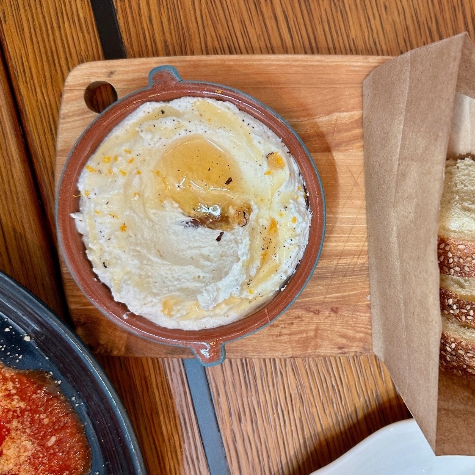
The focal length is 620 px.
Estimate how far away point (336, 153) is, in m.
0.347
